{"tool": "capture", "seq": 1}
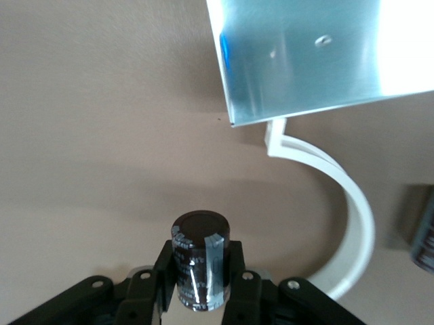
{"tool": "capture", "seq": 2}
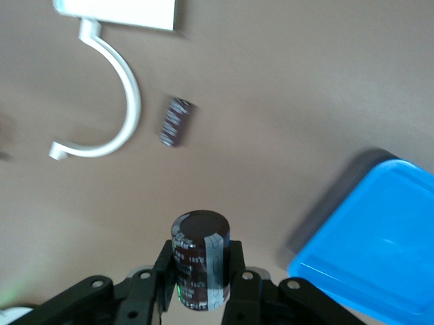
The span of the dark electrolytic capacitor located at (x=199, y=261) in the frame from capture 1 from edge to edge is 0.024 m.
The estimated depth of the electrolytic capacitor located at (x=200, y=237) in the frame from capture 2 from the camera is 0.125 m.
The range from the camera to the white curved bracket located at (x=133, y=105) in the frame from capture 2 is 0.343 m.
